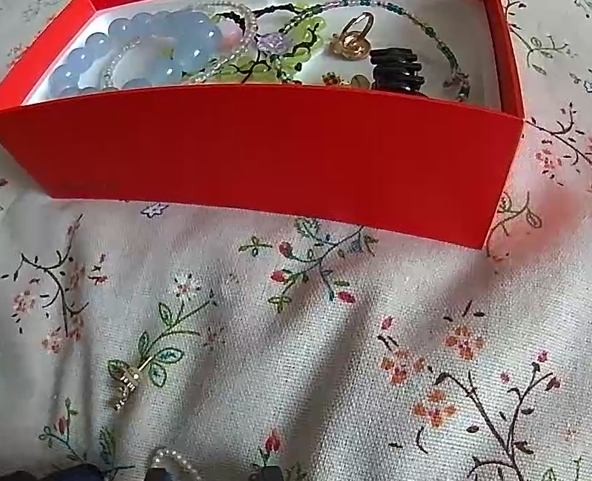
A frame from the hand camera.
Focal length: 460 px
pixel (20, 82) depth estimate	6.2in.
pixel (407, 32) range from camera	6.0in.
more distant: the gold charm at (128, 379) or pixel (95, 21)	Pixel (95, 21).
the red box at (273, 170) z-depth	5.5in.
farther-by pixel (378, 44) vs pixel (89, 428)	1.0in.
